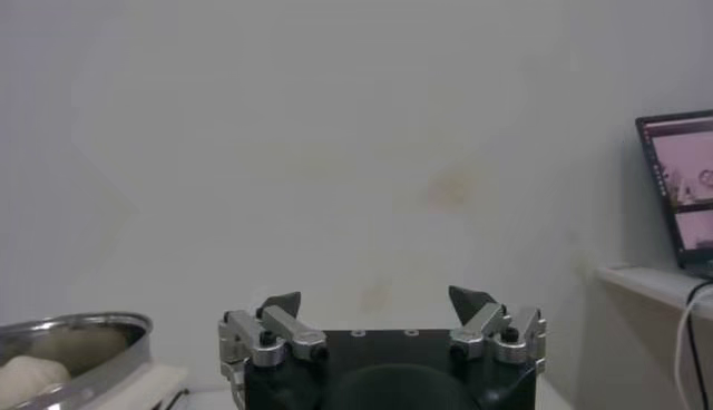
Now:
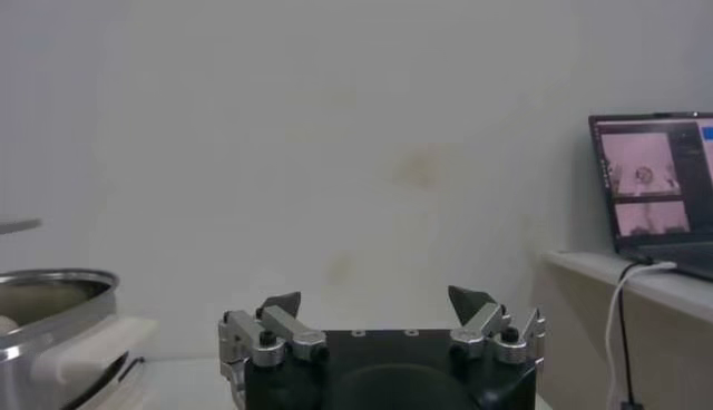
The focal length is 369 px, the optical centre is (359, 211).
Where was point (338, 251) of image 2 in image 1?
[372, 277]
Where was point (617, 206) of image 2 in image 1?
[678, 216]
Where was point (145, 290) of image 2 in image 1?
[186, 323]
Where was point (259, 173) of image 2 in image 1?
[289, 203]
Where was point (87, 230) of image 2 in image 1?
[131, 267]
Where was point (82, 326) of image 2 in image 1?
[116, 380]
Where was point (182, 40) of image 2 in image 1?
[210, 81]
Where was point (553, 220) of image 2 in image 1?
[603, 233]
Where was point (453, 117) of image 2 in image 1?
[485, 132]
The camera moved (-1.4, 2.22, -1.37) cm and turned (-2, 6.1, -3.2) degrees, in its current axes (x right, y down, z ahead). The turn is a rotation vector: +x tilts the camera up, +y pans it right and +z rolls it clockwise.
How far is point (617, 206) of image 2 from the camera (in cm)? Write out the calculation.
Same point in image 1: (678, 216)
Lens distortion: small
Corrected for the turn = (678, 216) rotated by (2, -6.1, 3.2) degrees = (614, 219)
Shift in y = 219 - 206 = 13 px
Pixels from centre = 219 - 211 = 8 px
Depth = (focal length * move down - pixels from centre * move ahead) / shift = (369 * 2.22 - 8 * (-1.37)) / 13 = (819.18 - (-10.96)) / 13 = 830.14 / 13 = 63.9 cm
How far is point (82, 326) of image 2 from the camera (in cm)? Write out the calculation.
Same point in image 1: (116, 380)
Lens distortion: small
Corrected for the turn = (116, 380) rotated by (2, -6.1, 3.2) degrees = (50, 362)
Shift in y = 362 - 326 = 36 px
Pixels from centre = 362 - 211 = 151 px
Depth = (focal length * move down - pixels from centre * move ahead) / shift = (369 * 2.22 - 151 * (-1.37)) / 36 = (819.18 - (-206.87)) / 36 = 1026.05 / 36 = 28.5 cm
